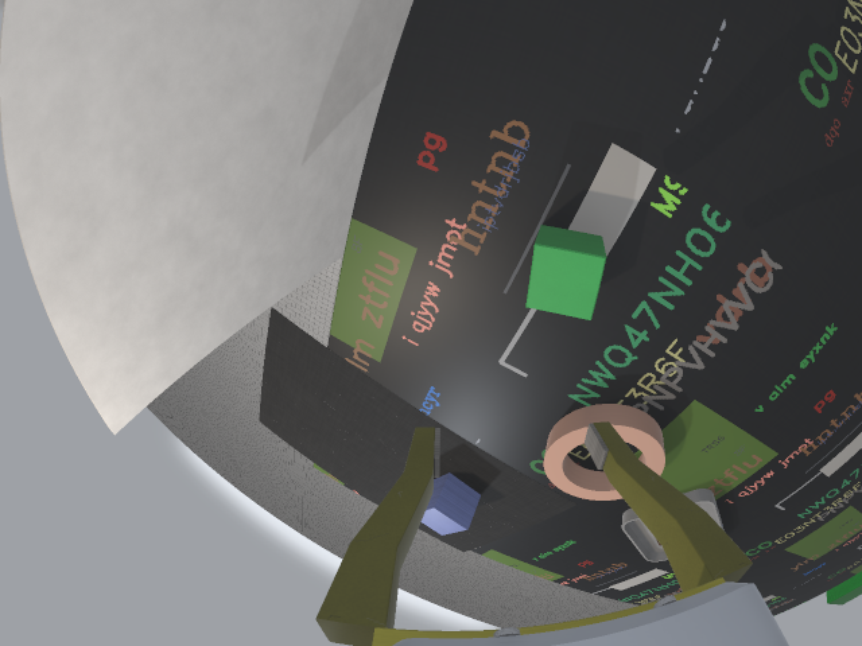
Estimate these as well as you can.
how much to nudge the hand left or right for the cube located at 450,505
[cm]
Left by 1.9cm.

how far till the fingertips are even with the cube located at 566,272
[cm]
7.0cm.

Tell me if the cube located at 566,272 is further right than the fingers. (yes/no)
Yes.

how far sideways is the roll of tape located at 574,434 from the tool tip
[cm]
Right by 7.6cm.

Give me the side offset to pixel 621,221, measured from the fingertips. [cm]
Right by 8.0cm.

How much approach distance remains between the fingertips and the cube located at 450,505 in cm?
16.3cm.

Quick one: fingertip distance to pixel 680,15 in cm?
24.3cm.

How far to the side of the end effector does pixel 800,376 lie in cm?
Right by 26.2cm.

